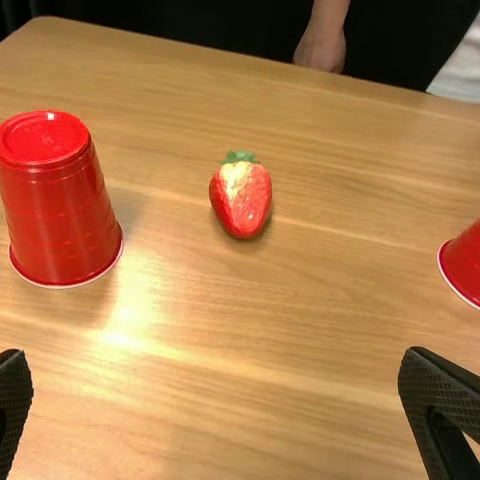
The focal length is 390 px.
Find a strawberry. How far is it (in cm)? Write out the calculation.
Pixel: (242, 196)
Opposite edges: (209, 195), (271, 195)
Span in the image = 271 - 209 = 62 px
Real span ≈ 5.7 cm
Distance = focal length * real span / span in the image = 390 * 5.7 / 62 = 35.9 cm
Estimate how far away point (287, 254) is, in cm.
36.6
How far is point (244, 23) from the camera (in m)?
0.645
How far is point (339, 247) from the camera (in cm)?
38.0
